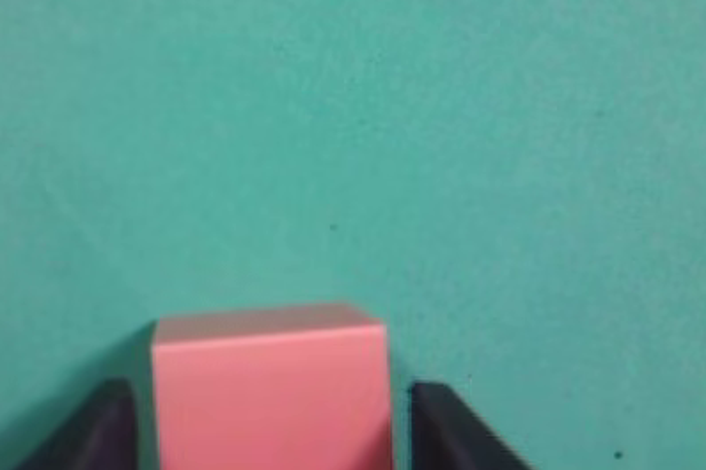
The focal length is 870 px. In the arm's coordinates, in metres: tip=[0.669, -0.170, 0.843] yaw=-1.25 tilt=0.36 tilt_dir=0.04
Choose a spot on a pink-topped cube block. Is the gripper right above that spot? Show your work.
Pink-topped cube block: pixel (274, 437)
Spot straight below the gripper: (268, 382)
Offset right in the image ≈ 0.000 m
Offset up in the image ≈ -0.005 m
Image right, in the arm's axes = (cos(yaw), sin(yaw)) = (cos(-1.25), sin(-1.25)) = (0.315, -0.949)
Image up, in the arm's axes = (-sin(yaw), cos(yaw)) = (0.949, 0.315)
Move = offset right × image right + offset up × image up = 0.000 × (0.315, -0.949) + (-0.005) × (0.949, 0.315) = (-0.005, -0.002) m
Target = tip + move = (0.669, -0.170) + (-0.005, -0.002) = (0.664, -0.172) m
Length of the move = √((-0.005)² + (-0.002)²) = 0.005 m
Lined up (within 0.02 m)? 0.005 < 0.02, so yes
